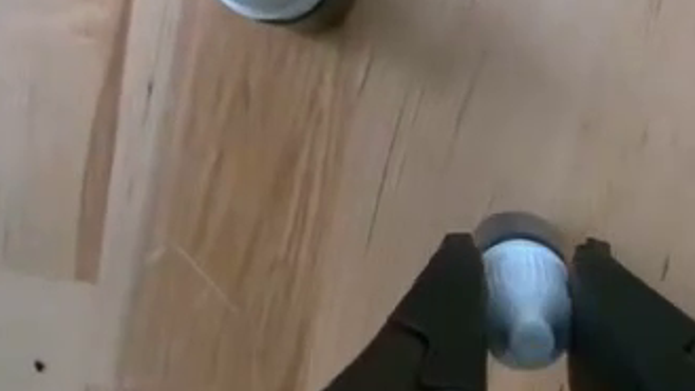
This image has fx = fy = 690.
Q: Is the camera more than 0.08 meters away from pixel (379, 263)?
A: Yep
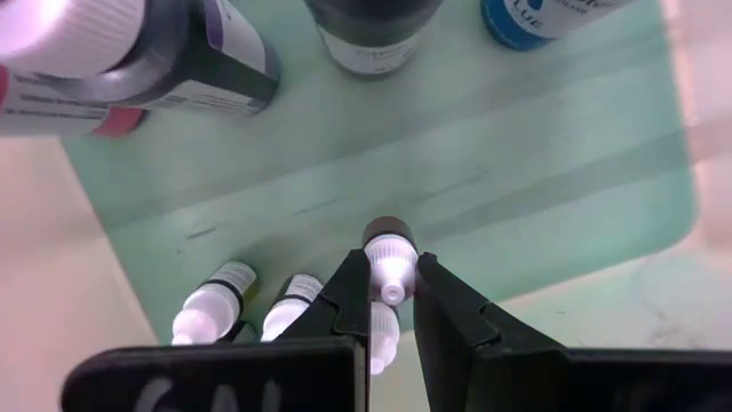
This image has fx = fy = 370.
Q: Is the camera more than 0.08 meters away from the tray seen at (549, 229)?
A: Yep
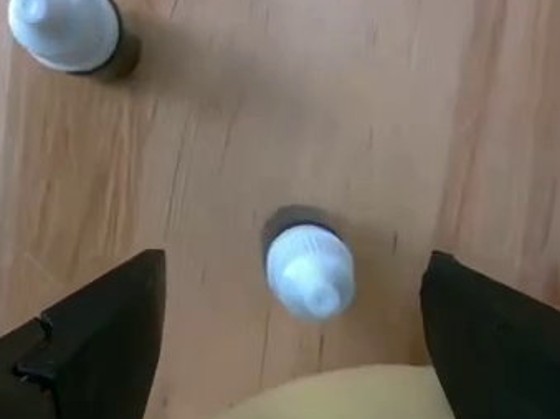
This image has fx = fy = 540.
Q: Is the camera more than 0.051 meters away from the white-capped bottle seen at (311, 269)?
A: Yep
